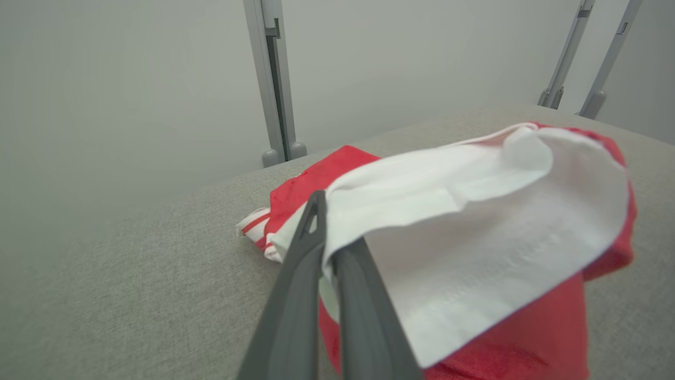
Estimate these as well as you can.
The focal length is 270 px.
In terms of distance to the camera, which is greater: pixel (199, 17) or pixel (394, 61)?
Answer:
pixel (394, 61)
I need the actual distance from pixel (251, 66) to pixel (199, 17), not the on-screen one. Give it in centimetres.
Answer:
11.1 centimetres
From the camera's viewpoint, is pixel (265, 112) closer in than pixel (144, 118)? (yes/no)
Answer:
no
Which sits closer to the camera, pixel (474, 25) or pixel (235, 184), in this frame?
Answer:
pixel (235, 184)
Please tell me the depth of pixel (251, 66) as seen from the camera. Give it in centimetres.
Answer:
48.9 centimetres
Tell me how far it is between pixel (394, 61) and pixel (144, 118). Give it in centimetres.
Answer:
53.7 centimetres
